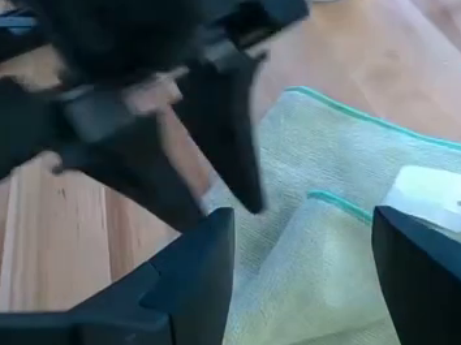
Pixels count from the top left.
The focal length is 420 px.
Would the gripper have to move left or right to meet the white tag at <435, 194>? right
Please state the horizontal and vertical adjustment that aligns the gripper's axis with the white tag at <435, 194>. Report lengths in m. 0.10 right, then 0.07 down
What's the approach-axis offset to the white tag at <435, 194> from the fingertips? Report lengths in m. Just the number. 0.15
